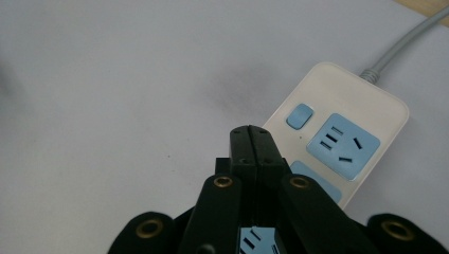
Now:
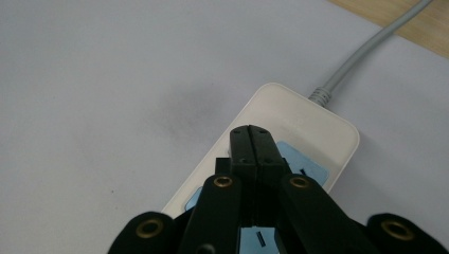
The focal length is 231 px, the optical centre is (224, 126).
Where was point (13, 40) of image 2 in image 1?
[68, 19]
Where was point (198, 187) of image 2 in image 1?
hidden
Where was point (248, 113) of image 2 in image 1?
[303, 88]
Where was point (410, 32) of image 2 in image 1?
out of view
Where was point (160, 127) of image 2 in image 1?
[212, 101]
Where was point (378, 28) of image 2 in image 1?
[423, 17]
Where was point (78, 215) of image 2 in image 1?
[138, 175]
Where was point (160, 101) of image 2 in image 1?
[211, 77]
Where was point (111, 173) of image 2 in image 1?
[167, 140]
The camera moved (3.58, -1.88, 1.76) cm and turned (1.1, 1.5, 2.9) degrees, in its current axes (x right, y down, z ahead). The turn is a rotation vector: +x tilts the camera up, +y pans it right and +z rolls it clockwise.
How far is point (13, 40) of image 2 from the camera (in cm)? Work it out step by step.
Match in image 1: (68, 19)
Lens distortion: small
Corrected for the turn = (68, 19) rotated by (-1.1, -1.5, -2.9) degrees = (55, 31)
Shift in x = 55 - 13 = 42 px
Pixels from centre = 55 - 224 = -169 px
Depth = (focal length · move right - pixels from centre · move ahead) / shift = (231 · 3.58 - (-169) · 1.76) / 42 = (826.98 - (-297.44)) / 42 = 1124.42 / 42 = 26.8 cm
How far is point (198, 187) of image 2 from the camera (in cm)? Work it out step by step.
Match in image 1: hidden, so can't triangulate
Depth ≈ 13.8 cm
